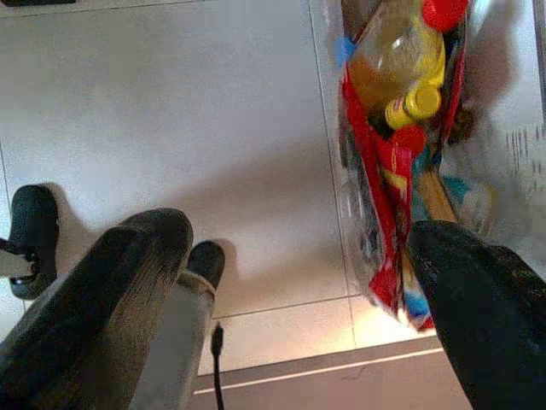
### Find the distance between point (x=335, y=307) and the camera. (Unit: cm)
About 63.8 cm from the camera.

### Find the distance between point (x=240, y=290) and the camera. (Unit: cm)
About 63.1 cm from the camera.

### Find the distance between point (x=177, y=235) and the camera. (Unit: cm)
About 9.1 cm from the camera.

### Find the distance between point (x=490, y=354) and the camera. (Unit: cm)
About 6.9 cm from the camera.

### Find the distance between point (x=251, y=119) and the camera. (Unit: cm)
About 59.8 cm from the camera.

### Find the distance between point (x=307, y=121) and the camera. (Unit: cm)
About 60.0 cm from the camera.

